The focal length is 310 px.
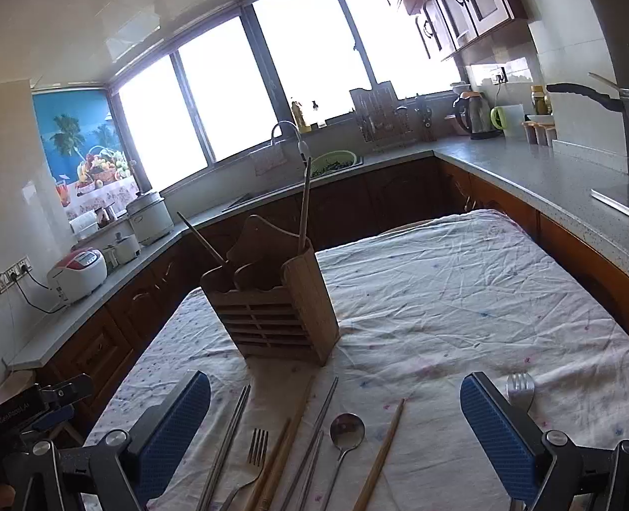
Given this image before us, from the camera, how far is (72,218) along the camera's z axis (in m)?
1.569

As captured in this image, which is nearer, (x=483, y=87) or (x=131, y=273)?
(x=131, y=273)

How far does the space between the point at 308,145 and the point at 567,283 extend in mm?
1807

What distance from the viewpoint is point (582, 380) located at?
0.188m

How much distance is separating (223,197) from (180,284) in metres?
0.831

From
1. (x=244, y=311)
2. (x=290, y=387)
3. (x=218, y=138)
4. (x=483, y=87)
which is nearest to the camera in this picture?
(x=290, y=387)

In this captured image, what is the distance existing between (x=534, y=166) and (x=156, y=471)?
0.912 meters

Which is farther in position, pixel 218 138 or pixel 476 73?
pixel 218 138

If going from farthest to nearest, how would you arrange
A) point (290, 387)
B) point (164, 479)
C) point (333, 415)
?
point (290, 387), point (333, 415), point (164, 479)

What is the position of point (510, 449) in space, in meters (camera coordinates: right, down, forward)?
(0.054, 0.053, 0.060)

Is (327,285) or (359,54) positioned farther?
(359,54)

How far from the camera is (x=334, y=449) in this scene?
24.7 centimetres

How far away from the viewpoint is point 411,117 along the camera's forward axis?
162.9 cm

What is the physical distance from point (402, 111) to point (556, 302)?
1602 millimetres

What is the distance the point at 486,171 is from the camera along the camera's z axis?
0.728 metres

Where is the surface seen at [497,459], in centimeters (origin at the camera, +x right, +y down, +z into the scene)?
(5.5, 6.0, 6.5)

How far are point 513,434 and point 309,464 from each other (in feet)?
0.782

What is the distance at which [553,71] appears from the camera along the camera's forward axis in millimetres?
581

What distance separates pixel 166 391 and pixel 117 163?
240.0cm

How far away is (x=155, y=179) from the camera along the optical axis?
2.386 m

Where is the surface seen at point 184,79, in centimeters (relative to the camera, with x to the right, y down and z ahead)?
(-104.2, -142.2, 201.6)

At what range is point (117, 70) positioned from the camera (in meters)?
1.900

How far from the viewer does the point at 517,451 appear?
0.186ft
